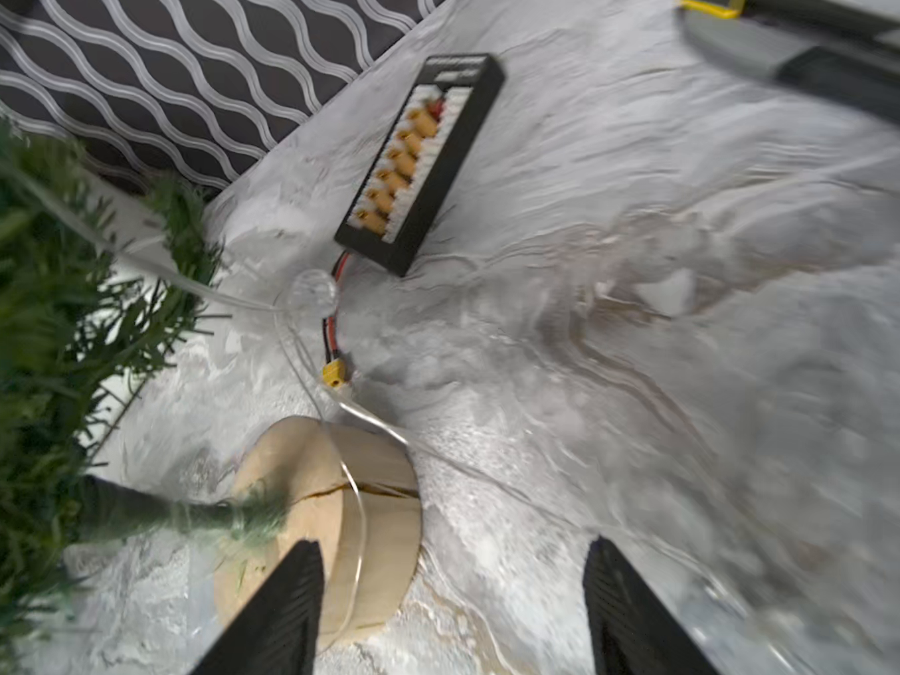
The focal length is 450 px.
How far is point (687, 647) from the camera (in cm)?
6.6
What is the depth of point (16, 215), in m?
0.105
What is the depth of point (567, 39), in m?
0.272
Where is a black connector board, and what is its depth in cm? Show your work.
Pixel: (422, 158)
Endpoints: (368, 259), (472, 54)
Apparent span = √((472 − 368)² + (259 − 54)²) = 230 px
True span ≈ 14.2 cm
Distance = focal length × true span ÷ apparent span = 450 × 14.2 ÷ 230 = 27.8 cm
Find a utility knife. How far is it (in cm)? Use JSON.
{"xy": [876, 55], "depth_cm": 15.3}
